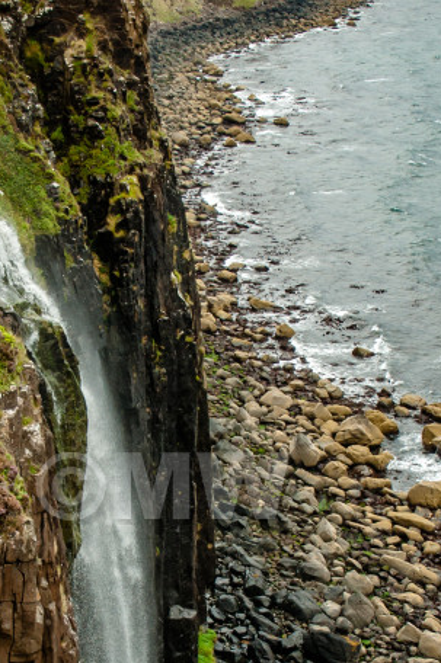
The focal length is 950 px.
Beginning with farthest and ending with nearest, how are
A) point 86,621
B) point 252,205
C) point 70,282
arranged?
point 252,205 → point 70,282 → point 86,621

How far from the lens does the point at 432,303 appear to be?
61258 millimetres

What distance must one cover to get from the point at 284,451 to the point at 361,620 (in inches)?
447

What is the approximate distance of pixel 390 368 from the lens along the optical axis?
173 feet

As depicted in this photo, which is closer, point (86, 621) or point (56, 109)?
point (86, 621)

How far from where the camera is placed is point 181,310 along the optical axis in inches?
1145

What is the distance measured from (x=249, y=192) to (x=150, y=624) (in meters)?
62.7

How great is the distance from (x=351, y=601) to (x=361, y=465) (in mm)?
10445

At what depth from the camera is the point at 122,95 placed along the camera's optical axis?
27.6m

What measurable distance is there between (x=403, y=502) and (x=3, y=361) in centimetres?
2806

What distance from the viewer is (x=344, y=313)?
194ft

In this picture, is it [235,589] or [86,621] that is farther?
[235,589]

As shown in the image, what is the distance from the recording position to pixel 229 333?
54108 mm

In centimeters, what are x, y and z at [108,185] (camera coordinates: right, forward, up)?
(-289, 2514, 363)

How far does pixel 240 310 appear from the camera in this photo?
57869 mm

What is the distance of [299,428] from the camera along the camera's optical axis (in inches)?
1787

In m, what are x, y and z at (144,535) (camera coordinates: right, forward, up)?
(-1.80, 22.29, -4.87)

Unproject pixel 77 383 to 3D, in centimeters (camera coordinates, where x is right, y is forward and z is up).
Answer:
(-296, 1971, -109)

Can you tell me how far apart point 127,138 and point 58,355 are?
921cm

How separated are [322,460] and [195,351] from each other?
14805 mm

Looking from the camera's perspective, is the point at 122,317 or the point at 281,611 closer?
the point at 122,317

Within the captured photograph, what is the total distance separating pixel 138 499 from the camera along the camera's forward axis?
22674 millimetres

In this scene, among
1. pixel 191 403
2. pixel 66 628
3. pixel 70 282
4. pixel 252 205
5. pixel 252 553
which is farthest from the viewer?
pixel 252 205
